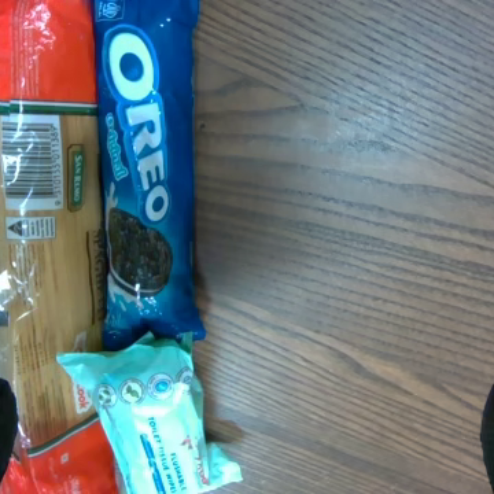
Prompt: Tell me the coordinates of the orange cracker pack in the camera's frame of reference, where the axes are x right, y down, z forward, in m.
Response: (-0.099, -0.088, 0.191)

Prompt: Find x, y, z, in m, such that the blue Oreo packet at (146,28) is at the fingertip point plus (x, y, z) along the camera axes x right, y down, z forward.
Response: (-0.043, -0.132, 0.103)

